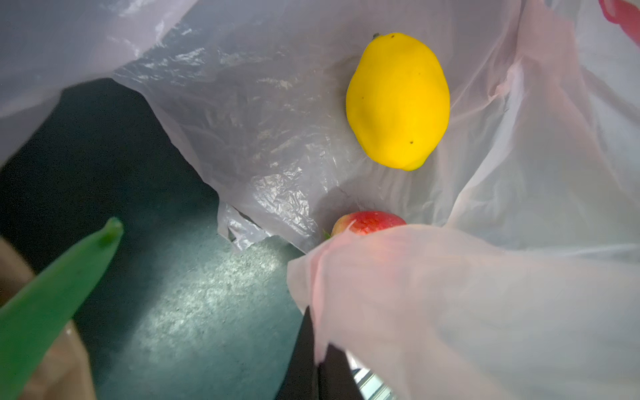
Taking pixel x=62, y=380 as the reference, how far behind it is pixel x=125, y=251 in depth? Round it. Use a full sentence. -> The depth gap between pixel x=62, y=380 and the farther pixel x=125, y=251 is 5 centimeters.
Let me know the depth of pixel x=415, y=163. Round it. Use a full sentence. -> Pixel x=415, y=163 sits 16 centimeters from the camera.
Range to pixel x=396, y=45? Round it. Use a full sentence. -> The camera is separated from pixel x=396, y=45 by 14 centimeters.
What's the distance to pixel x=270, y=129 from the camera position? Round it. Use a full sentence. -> The distance between the camera and pixel x=270, y=129 comes out to 15 centimeters.
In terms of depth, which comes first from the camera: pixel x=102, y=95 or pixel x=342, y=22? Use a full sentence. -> Between pixel x=102, y=95 and pixel x=342, y=22, the lens is nearest to pixel x=102, y=95.
